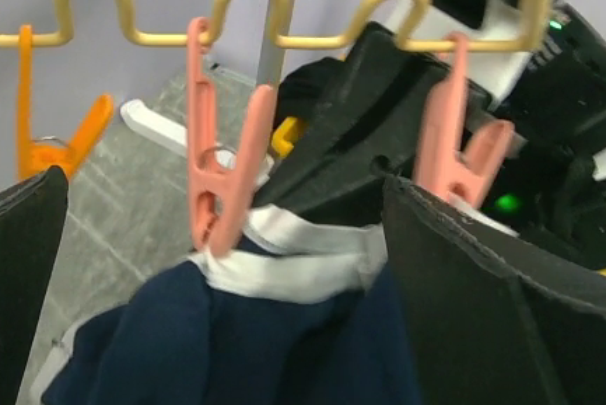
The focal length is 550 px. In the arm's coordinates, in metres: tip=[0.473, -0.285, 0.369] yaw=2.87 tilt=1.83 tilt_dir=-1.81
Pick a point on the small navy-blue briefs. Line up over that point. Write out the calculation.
Small navy-blue briefs: pixel (248, 363)
Going straight down, the gripper lands at: (208, 297)
Offset right in the picture ≈ 0.015 m
Offset up in the picture ≈ -0.009 m
Picture right, in the arm's axes = (cos(yaw), sin(yaw)) = (cos(2.87), sin(2.87)) = (-0.963, 0.268)
Picture up, in the arm's axes = (-sin(yaw), cos(yaw)) = (-0.268, -0.963)
Move = offset right * picture right + offset up * picture up = 0.015 * (-0.963, 0.268) + (-0.009) * (-0.268, -0.963) = (-0.012, 0.013) m
Target = tip + move = (0.473, -0.285) + (-0.012, 0.013) = (0.461, -0.272) m
Length of the move = sqrt((-0.012)^2 + 0.013^2) = 0.018 m
Lined up already (within 0.02 m)? 0.018 < 0.02, so yes
